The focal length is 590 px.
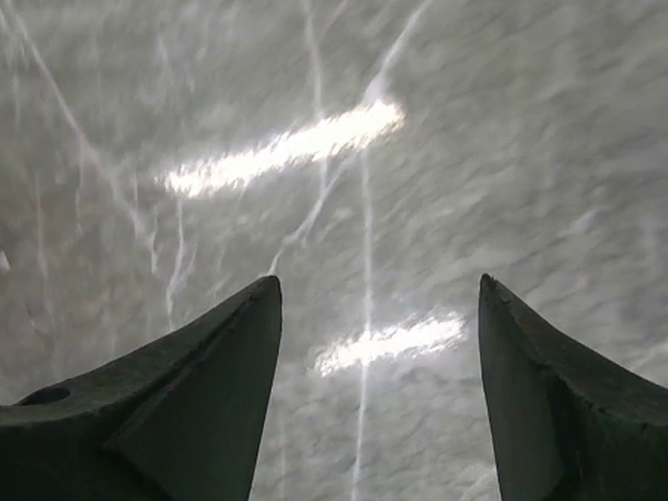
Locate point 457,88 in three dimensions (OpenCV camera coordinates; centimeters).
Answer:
(5.2, -6.8, 24.1)

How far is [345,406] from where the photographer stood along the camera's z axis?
0.976 feet

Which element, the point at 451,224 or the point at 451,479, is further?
the point at 451,479

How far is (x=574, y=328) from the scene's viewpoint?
0.822ft

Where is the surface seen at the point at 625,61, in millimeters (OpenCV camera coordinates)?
(115, -75, 217)

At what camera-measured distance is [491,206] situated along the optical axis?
24.9 centimetres

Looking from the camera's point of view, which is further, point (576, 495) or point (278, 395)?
point (278, 395)

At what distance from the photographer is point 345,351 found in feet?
0.951

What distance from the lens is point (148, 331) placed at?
325 millimetres

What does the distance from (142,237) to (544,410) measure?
0.870ft

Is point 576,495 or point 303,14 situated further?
point 303,14

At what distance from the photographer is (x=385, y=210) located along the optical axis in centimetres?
26.5

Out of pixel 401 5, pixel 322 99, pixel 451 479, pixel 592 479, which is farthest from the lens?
pixel 451 479

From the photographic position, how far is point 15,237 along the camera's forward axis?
33.8 cm

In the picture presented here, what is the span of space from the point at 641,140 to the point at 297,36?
0.153 metres

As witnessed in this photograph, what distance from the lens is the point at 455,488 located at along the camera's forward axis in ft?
0.950

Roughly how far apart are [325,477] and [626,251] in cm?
18.9

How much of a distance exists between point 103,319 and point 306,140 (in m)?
0.155

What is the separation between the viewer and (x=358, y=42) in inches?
9.84

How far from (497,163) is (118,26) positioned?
0.190 meters

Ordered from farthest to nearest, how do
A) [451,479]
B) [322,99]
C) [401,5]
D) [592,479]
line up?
[451,479] > [322,99] > [401,5] > [592,479]

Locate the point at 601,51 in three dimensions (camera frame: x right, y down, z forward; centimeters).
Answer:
(10.6, -7.9, 21.9)

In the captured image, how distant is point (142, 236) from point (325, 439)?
0.458 feet
